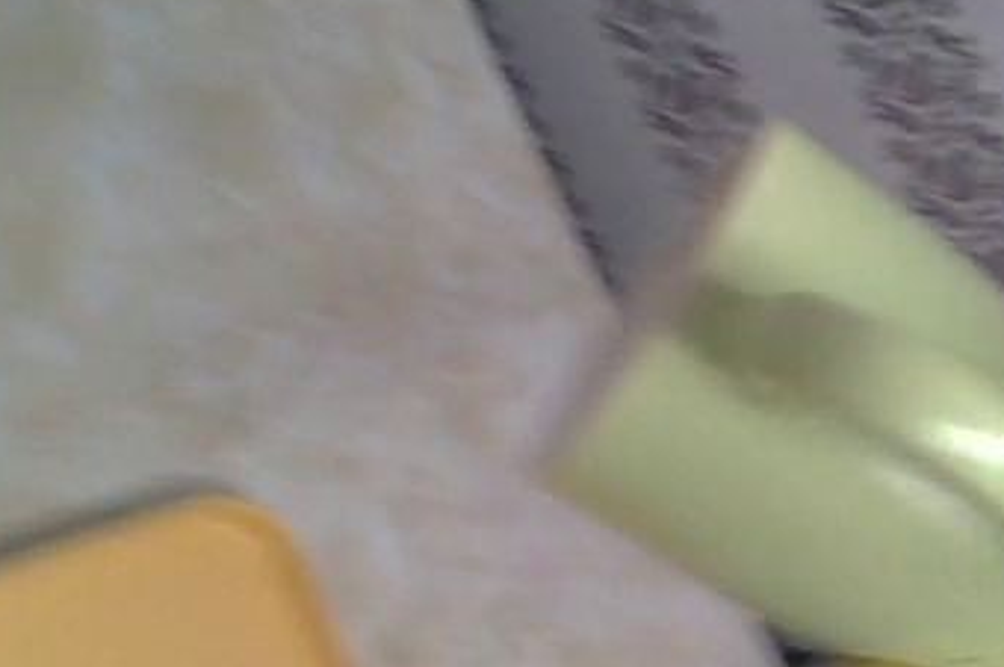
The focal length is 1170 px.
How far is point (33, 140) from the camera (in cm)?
42.1
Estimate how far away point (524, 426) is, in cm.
59.8
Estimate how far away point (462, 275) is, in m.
0.597
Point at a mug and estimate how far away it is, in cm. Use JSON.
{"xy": [825, 417], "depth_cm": 17.7}
